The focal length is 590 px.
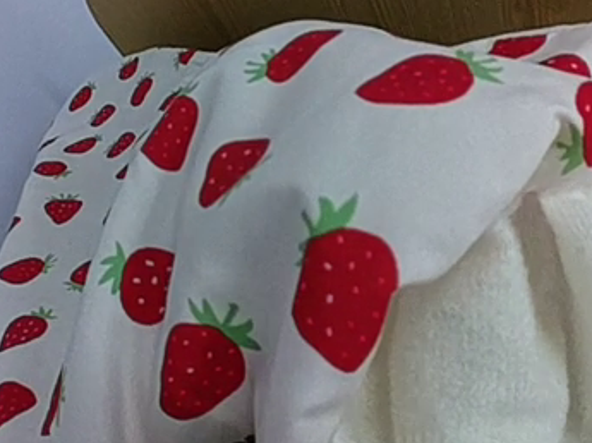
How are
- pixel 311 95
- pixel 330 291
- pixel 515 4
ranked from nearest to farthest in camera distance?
pixel 330 291
pixel 311 95
pixel 515 4

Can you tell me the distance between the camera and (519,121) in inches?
3.17

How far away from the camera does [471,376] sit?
0.276ft

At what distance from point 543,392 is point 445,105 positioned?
0.160 ft

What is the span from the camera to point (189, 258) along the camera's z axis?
0.329ft

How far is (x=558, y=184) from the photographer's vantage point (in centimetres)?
8.8

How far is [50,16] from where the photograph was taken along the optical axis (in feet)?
1.514

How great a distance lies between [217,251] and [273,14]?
259mm

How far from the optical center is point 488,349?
85mm

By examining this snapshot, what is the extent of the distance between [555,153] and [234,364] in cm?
6.1

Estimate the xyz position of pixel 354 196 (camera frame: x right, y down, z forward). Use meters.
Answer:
(0.008, -0.003, 0.081)

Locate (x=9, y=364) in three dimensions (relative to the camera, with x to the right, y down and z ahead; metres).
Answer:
(-0.092, 0.048, 0.171)

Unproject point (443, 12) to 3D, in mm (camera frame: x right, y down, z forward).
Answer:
(80, -110, 291)

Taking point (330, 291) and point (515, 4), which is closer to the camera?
point (330, 291)

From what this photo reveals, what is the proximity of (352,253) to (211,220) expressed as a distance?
0.102 feet

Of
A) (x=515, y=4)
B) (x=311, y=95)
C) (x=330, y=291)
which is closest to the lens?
(x=330, y=291)

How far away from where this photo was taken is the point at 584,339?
87 mm

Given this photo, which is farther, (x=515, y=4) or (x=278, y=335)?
(x=515, y=4)

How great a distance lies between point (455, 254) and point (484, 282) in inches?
0.48

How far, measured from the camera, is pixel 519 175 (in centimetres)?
7.9

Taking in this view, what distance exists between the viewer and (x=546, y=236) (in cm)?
9.0

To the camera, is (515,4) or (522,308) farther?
(515,4)
